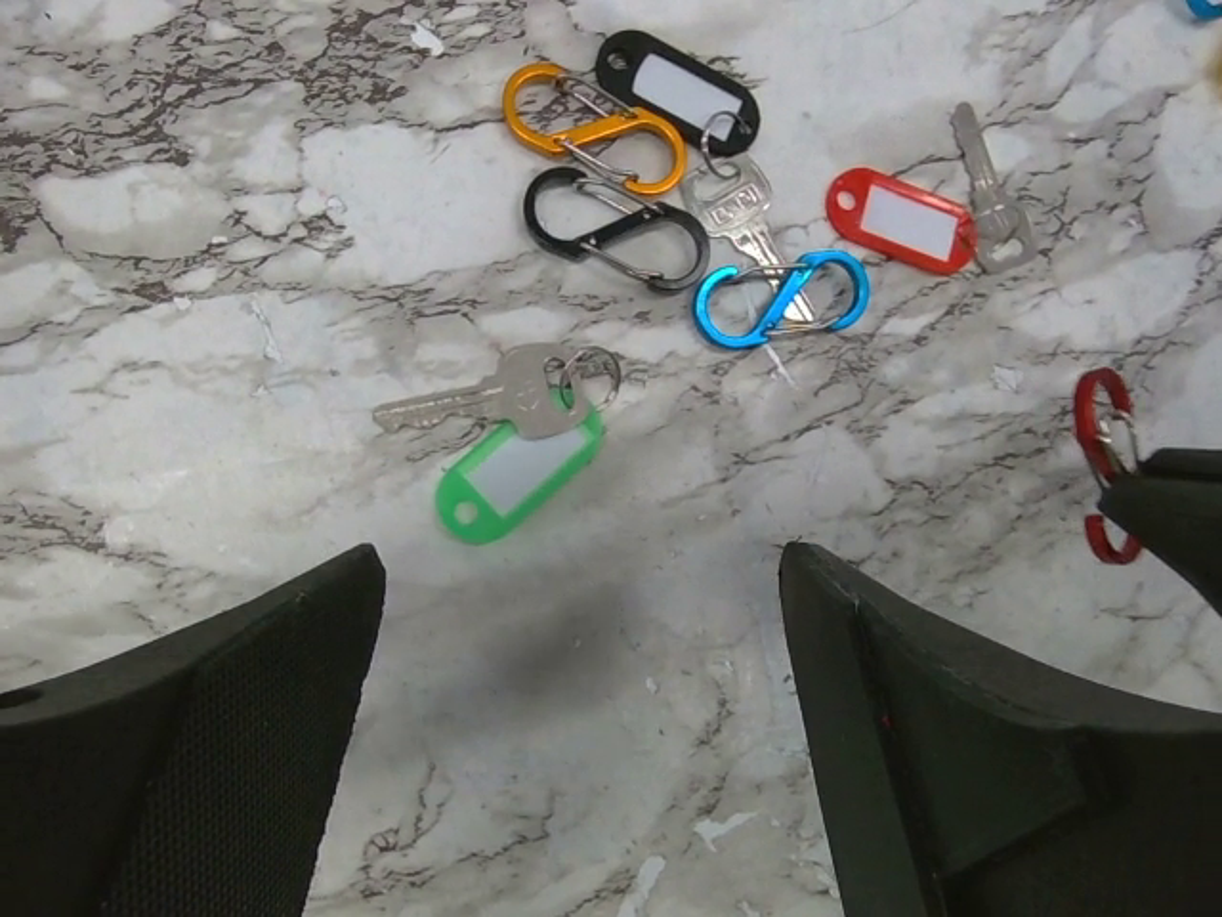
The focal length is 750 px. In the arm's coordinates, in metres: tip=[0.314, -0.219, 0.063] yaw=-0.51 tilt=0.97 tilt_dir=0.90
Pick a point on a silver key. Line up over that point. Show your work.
Silver key: at (459, 400)
Where the gripper would land: (547, 554)
Error right in the picture ≈ -0.023 m
Error up in the picture ≈ 0.040 m
Picture right, in the arm's axes = (cos(yaw), sin(yaw)) = (cos(-0.51), sin(-0.51)) = (0.873, -0.488)
Picture up, in the arm's axes = (-sin(yaw), cos(yaw)) = (0.488, 0.873)
Move = error right × picture right + error up × picture up = -0.023 × (0.873, -0.488) + 0.040 × (0.488, 0.873) = (-0.001, 0.046) m
Goal = tip + move = (0.314, -0.219) + (-0.001, 0.046) = (0.313, -0.173) m
Length of the move = √((-0.001)² + 0.046²) = 0.046 m
Lined up already (within 0.02 m)? 0.046 ≥ 0.02, so no
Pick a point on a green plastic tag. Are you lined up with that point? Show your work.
Green plastic tag: at (516, 478)
Where the gripper would land: (547, 554)
Error right in the picture ≈ -0.009 m
Error up in the picture ≈ 0.020 m
Picture right, in the arm's axes = (cos(yaw), sin(yaw)) = (cos(-0.51), sin(-0.51)) = (0.873, -0.488)
Picture up, in the arm's axes = (-sin(yaw), cos(yaw)) = (0.488, 0.873)
Move = error right × picture right + error up × picture up = -0.009 × (0.873, -0.488) + 0.020 × (0.488, 0.873) = (0.002, 0.022) m
Goal = tip + move = (0.314, -0.219) + (0.002, 0.022) = (0.316, -0.197) m
Length of the move = √(0.002² + 0.022²) = 0.022 m
Lined up (within 0.02 m)? 0.022 ≥ 0.02, so no
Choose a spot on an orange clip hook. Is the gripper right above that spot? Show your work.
Orange clip hook: at (592, 127)
Where the gripper would land: (547, 554)
Error right in the picture ≈ 0.010 m
Error up in the picture ≈ 0.112 m
Picture right, in the arm's axes = (cos(yaw), sin(yaw)) = (cos(-0.51), sin(-0.51)) = (0.873, -0.488)
Picture up, in the arm's axes = (-sin(yaw), cos(yaw)) = (0.488, 0.873)
Move = error right × picture right + error up × picture up = 0.010 × (0.873, -0.488) + 0.112 × (0.488, 0.873) = (0.063, 0.093) m
Goal = tip + move = (0.314, -0.219) + (0.063, 0.093) = (0.377, -0.126) m
Length of the move = √(0.063² + 0.093²) = 0.112 m
Lined up (within 0.02 m)? 0.112 ≥ 0.02, so no
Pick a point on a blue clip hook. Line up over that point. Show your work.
Blue clip hook: at (778, 302)
Where the gripper would land: (547, 554)
Error right in the picture ≈ 0.062 m
Error up in the picture ≈ 0.068 m
Picture right, in the arm's axes = (cos(yaw), sin(yaw)) = (cos(-0.51), sin(-0.51)) = (0.873, -0.488)
Picture up, in the arm's axes = (-sin(yaw), cos(yaw)) = (0.488, 0.873)
Move = error right × picture right + error up × picture up = 0.062 × (0.873, -0.488) + 0.068 × (0.488, 0.873) = (0.087, 0.029) m
Goal = tip + move = (0.314, -0.219) + (0.087, 0.029) = (0.401, -0.190) m
Length of the move = √(0.087² + 0.029²) = 0.092 m
Lined up already (within 0.02 m)? 0.092 ≥ 0.02, so no
